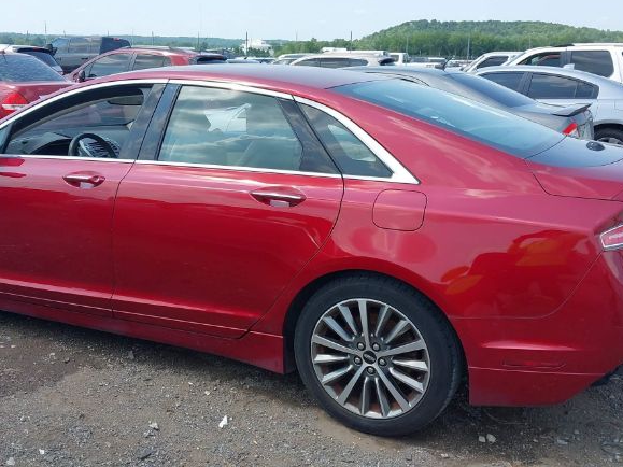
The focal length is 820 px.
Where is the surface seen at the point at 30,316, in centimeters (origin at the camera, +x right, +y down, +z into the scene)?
(-172, 51, 495)

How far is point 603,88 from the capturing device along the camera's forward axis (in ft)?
35.2

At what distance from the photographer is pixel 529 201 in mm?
3405

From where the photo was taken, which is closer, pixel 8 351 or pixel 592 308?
pixel 592 308

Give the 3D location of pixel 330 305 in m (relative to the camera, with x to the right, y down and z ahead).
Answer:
(0.09, 0.32, 3.70)

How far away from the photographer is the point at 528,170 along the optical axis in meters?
3.52

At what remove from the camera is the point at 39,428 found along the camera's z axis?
3.72 meters

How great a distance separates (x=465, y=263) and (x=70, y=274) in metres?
2.16

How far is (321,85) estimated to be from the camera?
4016 millimetres

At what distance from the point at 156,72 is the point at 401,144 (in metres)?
1.49

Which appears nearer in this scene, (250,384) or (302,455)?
(302,455)

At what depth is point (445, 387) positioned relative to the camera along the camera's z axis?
3.56 metres

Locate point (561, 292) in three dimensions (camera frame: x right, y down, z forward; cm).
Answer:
(98, 23, 331)

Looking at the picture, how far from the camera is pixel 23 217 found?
4.43 meters

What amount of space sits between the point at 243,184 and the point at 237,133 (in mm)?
329

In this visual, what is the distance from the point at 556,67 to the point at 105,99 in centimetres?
899

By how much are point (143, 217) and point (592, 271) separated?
2.10 meters

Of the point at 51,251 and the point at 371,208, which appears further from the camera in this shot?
the point at 51,251

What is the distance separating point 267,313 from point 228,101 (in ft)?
3.56

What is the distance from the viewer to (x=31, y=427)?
3.73 meters

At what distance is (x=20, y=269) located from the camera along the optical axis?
4.53m
